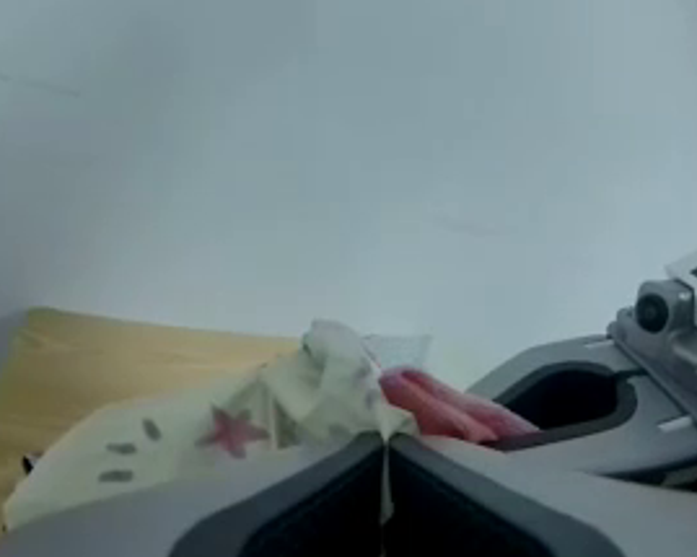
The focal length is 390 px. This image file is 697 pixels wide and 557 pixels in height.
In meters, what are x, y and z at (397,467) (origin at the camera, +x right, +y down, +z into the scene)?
(0.013, 0.051, 0.100)

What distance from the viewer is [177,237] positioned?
0.458 m

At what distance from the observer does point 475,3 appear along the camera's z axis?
527mm

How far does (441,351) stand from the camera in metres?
0.752

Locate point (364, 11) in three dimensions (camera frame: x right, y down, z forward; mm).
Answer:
(17, -362, 459)

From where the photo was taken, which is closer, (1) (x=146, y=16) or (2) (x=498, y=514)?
(2) (x=498, y=514)

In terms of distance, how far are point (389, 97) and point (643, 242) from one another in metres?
1.120

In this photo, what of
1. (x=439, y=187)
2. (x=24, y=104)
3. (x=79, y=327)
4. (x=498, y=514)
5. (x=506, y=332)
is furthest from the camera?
(x=506, y=332)

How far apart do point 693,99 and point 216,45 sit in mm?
1634

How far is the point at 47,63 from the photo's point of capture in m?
0.324

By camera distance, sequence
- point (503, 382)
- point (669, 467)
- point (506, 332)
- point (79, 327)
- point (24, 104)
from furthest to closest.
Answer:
point (506, 332) → point (79, 327) → point (24, 104) → point (503, 382) → point (669, 467)

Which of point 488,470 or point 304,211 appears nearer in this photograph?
point 488,470

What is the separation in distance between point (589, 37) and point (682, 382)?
0.892 meters

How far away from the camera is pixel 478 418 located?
135 mm

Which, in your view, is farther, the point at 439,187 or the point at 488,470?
the point at 439,187

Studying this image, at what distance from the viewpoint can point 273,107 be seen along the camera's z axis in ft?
1.495

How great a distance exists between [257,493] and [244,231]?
1.462 ft

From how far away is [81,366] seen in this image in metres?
0.346

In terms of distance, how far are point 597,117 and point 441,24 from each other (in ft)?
1.694

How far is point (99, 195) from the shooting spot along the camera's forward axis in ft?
1.310

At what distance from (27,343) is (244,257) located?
27.0 cm

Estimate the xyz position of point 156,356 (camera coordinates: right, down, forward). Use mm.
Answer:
(-212, 88, 414)

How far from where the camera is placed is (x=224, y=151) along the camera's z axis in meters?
0.448
